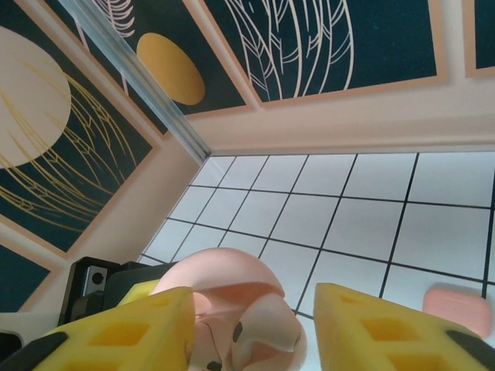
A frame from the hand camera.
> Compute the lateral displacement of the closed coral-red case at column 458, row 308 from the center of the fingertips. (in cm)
21.6 cm right
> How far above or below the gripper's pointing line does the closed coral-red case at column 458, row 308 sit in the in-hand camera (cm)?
17.8 cm down
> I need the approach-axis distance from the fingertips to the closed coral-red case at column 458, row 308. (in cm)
15.7 cm
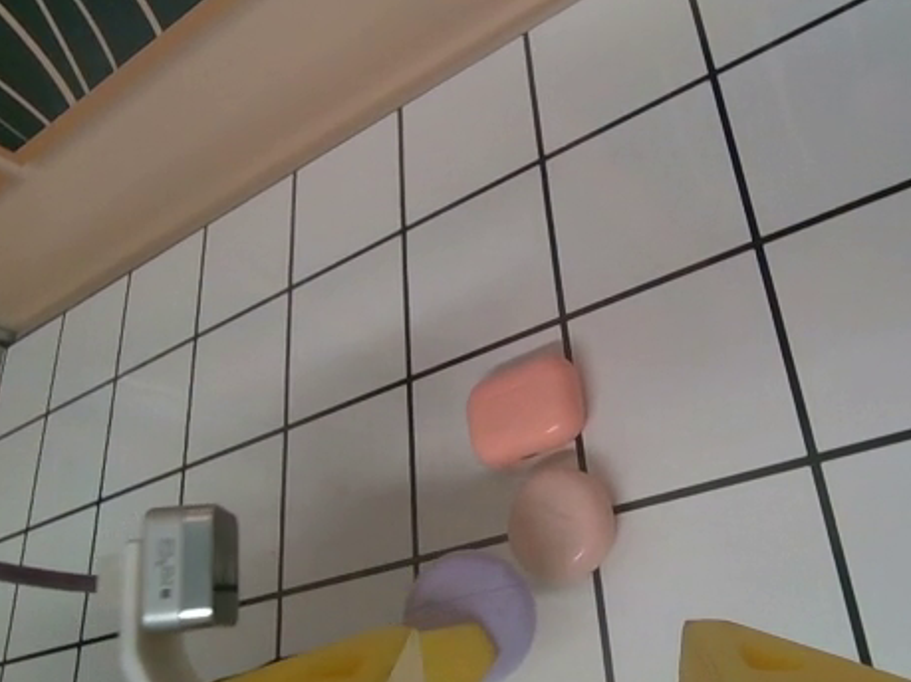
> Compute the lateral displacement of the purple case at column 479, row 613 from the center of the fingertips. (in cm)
2.3 cm left
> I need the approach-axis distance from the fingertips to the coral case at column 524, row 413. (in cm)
24.6 cm
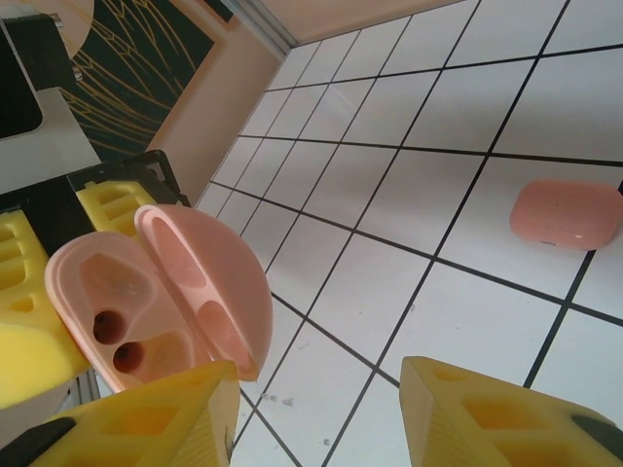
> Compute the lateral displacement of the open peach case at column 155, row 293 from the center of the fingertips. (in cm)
3.9 cm left
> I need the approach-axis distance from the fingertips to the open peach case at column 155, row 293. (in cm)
0.6 cm
